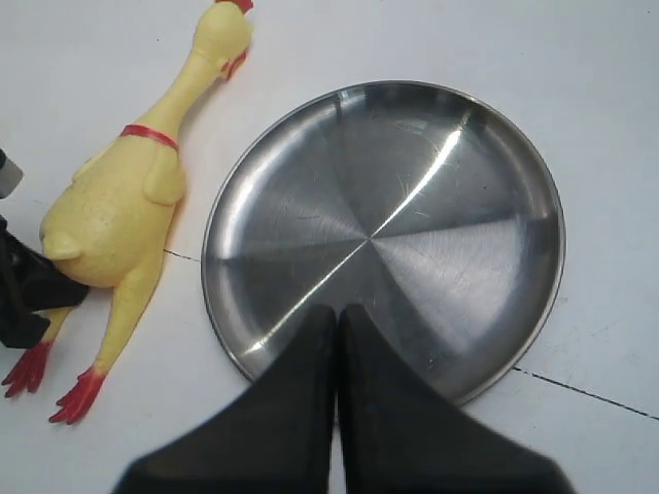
> please estimate depth for the chicken near (114, 206)
(in millimetres) Format: JSON
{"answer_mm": 380}
> please estimate depth for the steel plate near (412, 206)
(in millimetres) Format: JSON
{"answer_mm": 391}
> please estimate depth for the point at (528, 47)
(in millimetres) Format: JSON
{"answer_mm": 420}
> please estimate depth for the point at (115, 152)
(in millimetres) Format: JSON
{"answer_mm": 406}
> please estimate depth for the point at (71, 204)
(in millimetres) Format: JSON
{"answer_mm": 382}
> please estimate depth for the point at (175, 290)
(in millimetres) Format: JSON
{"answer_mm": 420}
> Work out whether the point at (351, 25) or the point at (609, 292) is the more distant one. Format: JSON
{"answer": "point at (351, 25)"}
